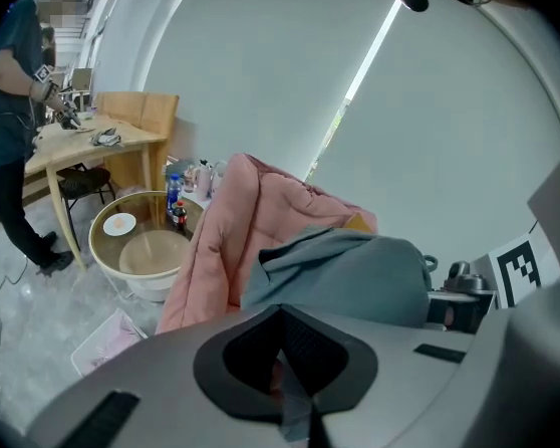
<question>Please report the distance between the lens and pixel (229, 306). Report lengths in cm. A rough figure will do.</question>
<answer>49 cm or so.</answer>
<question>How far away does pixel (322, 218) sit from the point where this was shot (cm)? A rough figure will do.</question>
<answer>56 cm.</answer>
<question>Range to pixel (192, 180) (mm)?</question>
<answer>870 mm, roughly.</answer>
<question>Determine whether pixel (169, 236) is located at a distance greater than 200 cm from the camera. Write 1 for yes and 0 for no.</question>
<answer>0</answer>
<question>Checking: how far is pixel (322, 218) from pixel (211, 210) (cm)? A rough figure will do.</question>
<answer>39 cm or so.</answer>
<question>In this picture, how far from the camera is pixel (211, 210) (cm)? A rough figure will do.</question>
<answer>Looks like 39 cm.</answer>
